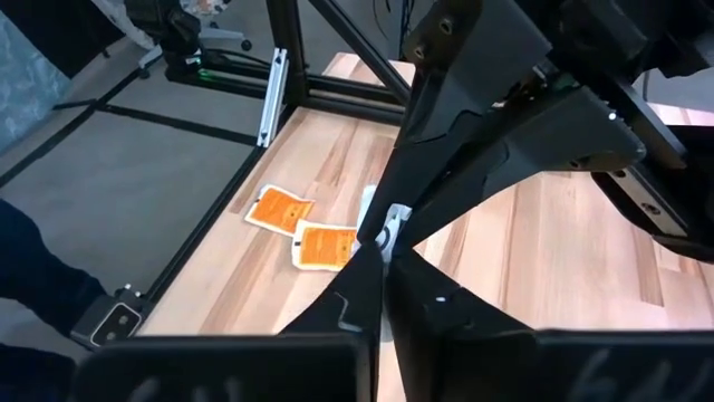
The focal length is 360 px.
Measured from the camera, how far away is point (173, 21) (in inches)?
23.86

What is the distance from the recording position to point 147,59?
2.315 m

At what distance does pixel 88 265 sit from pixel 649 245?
1713 millimetres

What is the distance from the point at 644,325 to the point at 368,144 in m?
0.407

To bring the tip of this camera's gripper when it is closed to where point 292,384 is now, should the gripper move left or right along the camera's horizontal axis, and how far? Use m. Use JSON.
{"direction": "left", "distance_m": 0.016}

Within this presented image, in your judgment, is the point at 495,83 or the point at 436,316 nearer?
the point at 436,316

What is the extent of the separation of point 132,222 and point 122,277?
0.869 feet

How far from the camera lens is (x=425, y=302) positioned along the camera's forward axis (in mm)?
69

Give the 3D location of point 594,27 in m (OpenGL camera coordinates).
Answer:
(0.063, 0.045, -0.094)

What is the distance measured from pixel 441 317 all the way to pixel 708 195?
0.384 ft

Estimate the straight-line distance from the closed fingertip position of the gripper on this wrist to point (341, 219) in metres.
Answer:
0.373

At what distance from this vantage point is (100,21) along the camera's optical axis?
2339 mm

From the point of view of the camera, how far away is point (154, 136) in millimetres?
1882

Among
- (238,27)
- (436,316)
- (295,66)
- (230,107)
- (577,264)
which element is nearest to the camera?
(436,316)

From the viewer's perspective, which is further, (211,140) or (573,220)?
(211,140)

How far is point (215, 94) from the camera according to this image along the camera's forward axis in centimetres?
210.3

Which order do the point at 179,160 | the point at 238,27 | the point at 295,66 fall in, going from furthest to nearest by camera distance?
the point at 238,27 > the point at 179,160 > the point at 295,66

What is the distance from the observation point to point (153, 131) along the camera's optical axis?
6.287 ft

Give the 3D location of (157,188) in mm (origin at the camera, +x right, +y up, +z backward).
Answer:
(-900, 45, -1648)

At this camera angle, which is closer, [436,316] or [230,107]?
[436,316]

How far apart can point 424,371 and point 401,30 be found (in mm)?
1668

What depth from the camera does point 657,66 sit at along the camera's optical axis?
4.04 inches

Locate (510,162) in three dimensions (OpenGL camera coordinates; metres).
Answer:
(0.045, 0.010, -0.103)

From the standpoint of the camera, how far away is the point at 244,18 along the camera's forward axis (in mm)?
2713

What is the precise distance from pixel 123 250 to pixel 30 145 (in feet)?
3.293

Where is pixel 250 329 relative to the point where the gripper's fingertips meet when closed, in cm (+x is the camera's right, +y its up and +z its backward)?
(-12.4, -12.5, -28.4)

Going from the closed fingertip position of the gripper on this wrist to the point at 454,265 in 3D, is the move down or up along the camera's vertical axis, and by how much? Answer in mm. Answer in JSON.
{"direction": "down", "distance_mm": 62}
